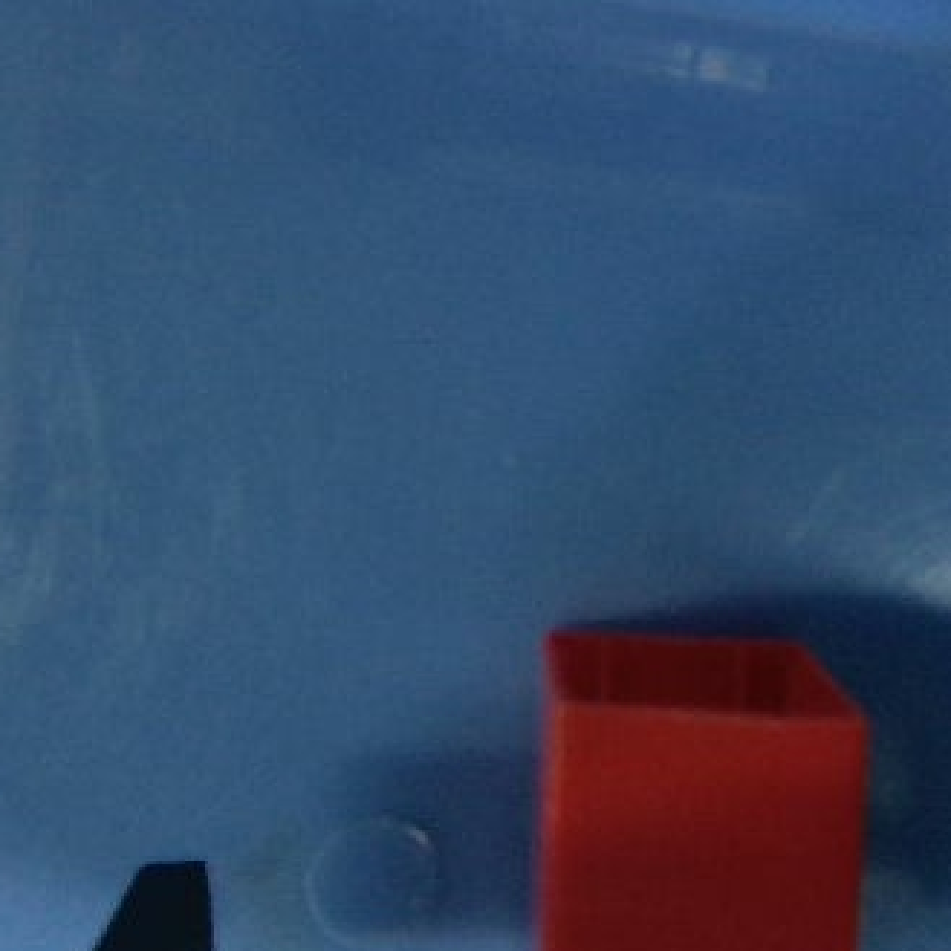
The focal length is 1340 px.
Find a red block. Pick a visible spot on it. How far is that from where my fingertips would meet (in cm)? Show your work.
Where the fingertips would meet: pixel (619, 878), depth ≈ 16.0 cm
Red block: pixel (703, 784), depth ≈ 12.8 cm
Ahead = object depth - fingertip depth = 12.8 - 16.0 = -3.2 cm
Right of the fingertips ≈ 0.6 cm
Down from the fingertips ≈ -2.1 cm
Straight-line distance = √(ahead² + right² + down²) = √((-3.2)² + 0.6² + (-2.1)²) = 3.9 cm
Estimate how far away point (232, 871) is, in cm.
16.3
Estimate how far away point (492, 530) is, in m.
0.161
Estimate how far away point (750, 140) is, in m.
0.158
